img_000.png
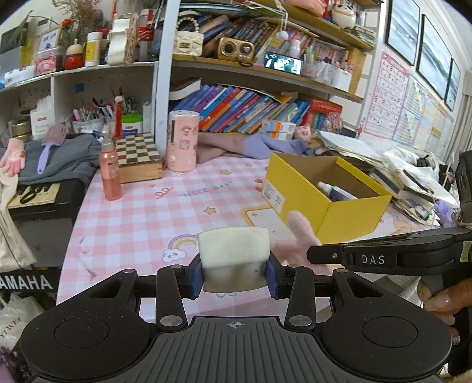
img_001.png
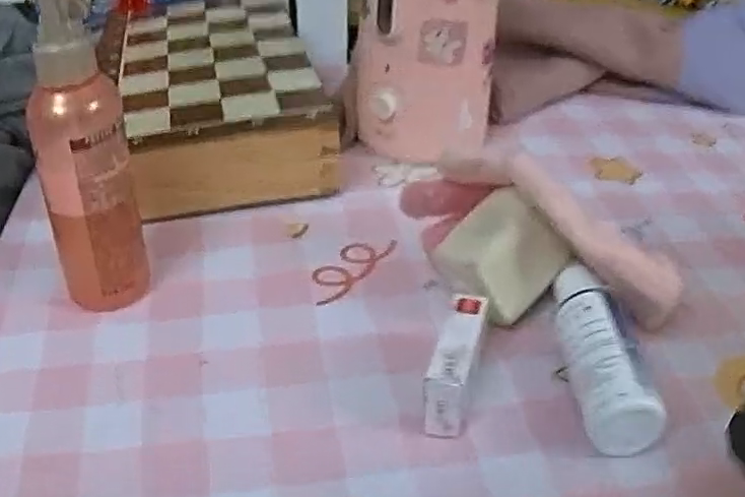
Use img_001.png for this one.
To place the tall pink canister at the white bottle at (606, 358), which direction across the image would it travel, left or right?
Right
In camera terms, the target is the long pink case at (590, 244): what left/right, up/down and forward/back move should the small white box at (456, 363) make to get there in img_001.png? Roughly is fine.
Right 63 mm, then up 52 mm, then forward 31 mm
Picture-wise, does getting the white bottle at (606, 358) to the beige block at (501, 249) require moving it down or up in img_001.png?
Up
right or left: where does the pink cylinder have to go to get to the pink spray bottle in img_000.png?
Left
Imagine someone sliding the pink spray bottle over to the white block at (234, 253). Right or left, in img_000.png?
Right
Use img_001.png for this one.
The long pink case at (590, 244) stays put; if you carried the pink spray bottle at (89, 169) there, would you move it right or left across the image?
Right
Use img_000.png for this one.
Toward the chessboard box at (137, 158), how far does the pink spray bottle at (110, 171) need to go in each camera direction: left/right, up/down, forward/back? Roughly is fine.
Right 3 mm, then up 54 mm, then forward 132 mm
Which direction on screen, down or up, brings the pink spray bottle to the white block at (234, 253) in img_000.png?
Down
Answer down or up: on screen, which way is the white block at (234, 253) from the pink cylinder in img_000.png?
Down
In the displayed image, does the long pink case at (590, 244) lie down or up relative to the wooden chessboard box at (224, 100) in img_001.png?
Down
